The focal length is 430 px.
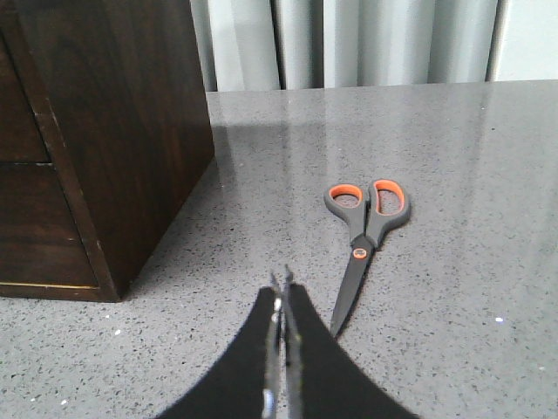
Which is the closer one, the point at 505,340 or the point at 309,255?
the point at 505,340

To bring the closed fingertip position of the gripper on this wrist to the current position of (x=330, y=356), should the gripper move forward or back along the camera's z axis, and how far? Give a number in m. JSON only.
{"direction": "back", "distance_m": 0.038}

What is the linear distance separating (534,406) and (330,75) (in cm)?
58.0

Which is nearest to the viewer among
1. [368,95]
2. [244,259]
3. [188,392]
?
[188,392]

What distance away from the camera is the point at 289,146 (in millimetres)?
533

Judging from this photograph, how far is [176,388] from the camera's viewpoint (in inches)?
9.87

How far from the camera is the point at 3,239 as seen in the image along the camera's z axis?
0.290 meters

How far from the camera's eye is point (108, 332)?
291 mm

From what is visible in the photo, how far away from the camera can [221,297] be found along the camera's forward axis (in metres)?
0.312

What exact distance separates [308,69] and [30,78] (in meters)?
0.532

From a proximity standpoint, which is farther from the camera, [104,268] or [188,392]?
[104,268]

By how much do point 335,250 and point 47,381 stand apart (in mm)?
217

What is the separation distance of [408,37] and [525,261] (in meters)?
0.441

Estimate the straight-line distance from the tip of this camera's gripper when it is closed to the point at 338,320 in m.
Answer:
0.171

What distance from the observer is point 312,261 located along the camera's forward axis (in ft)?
1.113

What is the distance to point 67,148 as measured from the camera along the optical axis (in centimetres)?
24.6

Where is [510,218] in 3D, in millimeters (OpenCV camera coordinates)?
(196, 16, 370)

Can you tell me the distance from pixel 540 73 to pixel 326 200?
18.97 inches

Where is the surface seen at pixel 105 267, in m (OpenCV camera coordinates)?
(-0.121, 0.046, 0.293)

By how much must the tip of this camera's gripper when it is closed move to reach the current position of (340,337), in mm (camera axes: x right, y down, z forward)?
(37, 56, 157)

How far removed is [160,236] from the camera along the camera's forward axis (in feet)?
1.233

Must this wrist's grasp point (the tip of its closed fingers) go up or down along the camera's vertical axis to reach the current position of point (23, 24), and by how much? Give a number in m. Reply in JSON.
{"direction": "up", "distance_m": 0.118}

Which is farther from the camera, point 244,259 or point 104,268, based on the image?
point 244,259

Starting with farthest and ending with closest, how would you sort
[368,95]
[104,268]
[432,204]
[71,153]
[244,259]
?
1. [368,95]
2. [432,204]
3. [244,259]
4. [104,268]
5. [71,153]

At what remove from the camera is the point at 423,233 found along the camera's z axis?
36.1cm

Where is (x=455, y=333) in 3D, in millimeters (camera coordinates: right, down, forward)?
(109, 84, 270)

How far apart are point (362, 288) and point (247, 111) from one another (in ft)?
1.348
